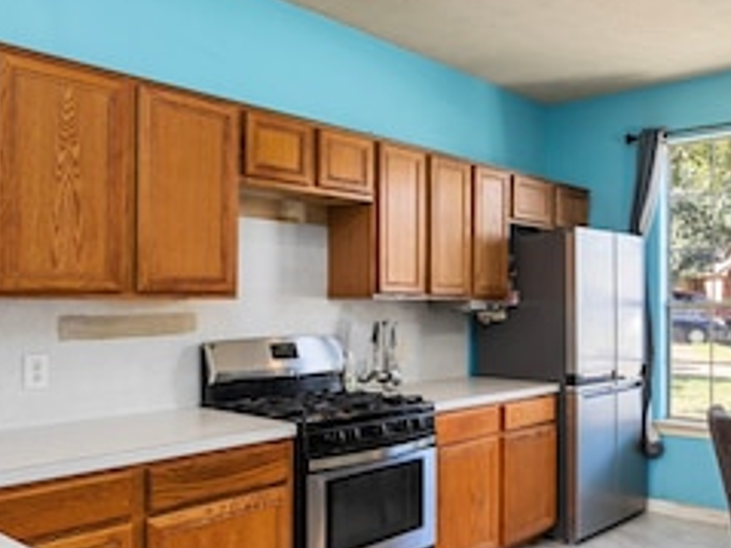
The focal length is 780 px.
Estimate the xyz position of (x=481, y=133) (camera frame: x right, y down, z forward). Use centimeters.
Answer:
(76, -89, 494)

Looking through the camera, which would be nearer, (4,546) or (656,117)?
(4,546)

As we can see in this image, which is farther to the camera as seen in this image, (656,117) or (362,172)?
(656,117)

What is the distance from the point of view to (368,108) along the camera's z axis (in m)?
4.18

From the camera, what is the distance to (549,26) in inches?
154

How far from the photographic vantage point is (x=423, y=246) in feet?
12.9

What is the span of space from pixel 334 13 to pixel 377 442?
2095 millimetres

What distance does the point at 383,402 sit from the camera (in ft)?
11.0

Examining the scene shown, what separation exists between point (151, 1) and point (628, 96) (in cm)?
311

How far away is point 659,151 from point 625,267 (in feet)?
2.61

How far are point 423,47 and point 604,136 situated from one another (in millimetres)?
1527

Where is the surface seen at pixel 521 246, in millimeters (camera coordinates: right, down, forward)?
(917, -157, 4455)

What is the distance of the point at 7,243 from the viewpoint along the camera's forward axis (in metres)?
2.52

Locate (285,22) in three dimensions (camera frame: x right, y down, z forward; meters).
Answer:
(-0.36, -1.18, 3.76)

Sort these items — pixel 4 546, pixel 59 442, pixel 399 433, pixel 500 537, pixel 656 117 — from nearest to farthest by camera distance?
pixel 4 546
pixel 59 442
pixel 399 433
pixel 500 537
pixel 656 117

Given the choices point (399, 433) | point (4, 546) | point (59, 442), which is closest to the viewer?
point (4, 546)

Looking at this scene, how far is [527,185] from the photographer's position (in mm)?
4629

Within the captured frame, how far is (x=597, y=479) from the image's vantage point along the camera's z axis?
170 inches

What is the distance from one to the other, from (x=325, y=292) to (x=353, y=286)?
0.63 ft

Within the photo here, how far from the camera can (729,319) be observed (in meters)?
4.60

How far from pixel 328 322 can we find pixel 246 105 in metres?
1.20

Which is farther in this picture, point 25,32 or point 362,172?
point 362,172

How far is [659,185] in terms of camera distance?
15.8 ft
